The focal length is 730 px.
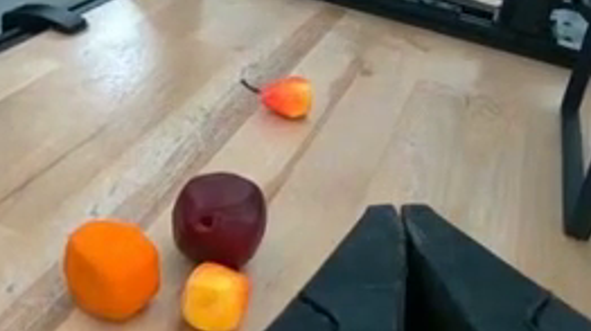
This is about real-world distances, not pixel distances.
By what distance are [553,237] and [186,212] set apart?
0.780ft

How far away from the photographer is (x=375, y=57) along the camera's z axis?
68.1cm

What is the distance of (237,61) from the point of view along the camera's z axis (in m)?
0.621

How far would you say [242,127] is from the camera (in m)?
0.522

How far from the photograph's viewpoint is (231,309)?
1.099 feet

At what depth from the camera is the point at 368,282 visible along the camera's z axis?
0.078m

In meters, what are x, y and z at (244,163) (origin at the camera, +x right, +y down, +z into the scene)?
(-0.032, -0.002, 0.479)

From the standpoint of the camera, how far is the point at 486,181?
509 mm

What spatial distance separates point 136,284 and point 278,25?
16.97 inches

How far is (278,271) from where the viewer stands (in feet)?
1.279

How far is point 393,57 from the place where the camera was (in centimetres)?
68.9

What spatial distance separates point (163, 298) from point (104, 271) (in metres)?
0.041

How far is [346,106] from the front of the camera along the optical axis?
0.579 m

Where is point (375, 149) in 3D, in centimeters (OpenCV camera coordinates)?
(5.8, -1.2, 52.2)

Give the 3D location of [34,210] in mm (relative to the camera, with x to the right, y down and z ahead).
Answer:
(-140, 24, 403)
